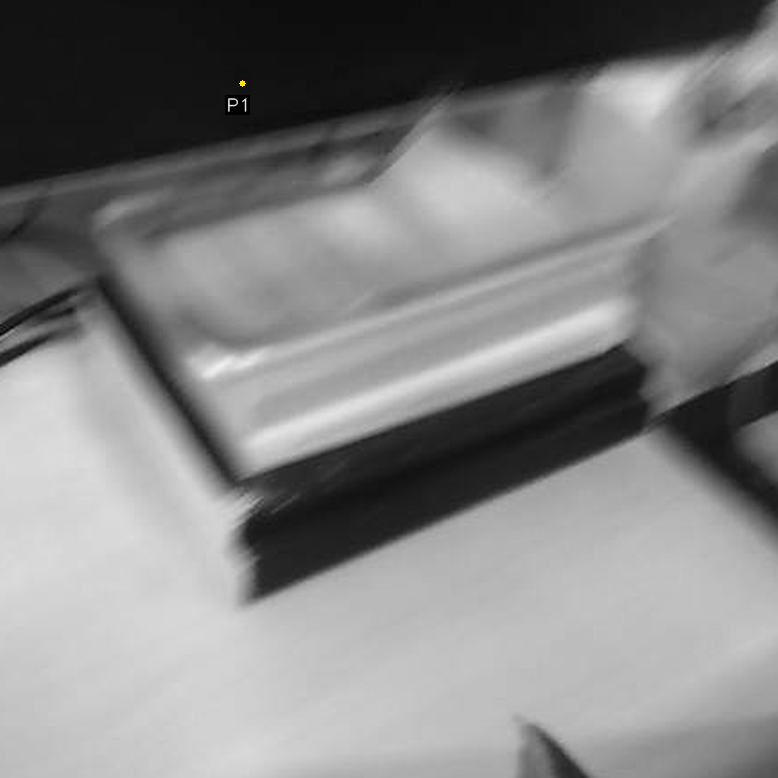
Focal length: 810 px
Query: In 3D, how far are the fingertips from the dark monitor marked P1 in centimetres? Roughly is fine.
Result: About 30 cm
